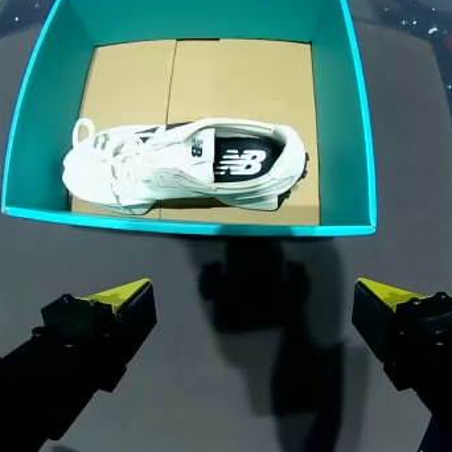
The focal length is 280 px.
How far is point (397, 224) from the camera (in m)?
0.380
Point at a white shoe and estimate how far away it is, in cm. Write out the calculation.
Pixel: (181, 163)
Edge pixels: (184, 123), (185, 199)
Apparent size = sqrt((185 - 184)**2 + (199 - 123)**2) = 76 px
True size ~ 7.4 cm
Depth = focal length * true size / apparent size = 280 * 7.4 / 76 = 27.3 cm
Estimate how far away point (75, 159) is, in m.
0.286
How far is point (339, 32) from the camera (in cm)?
28.3
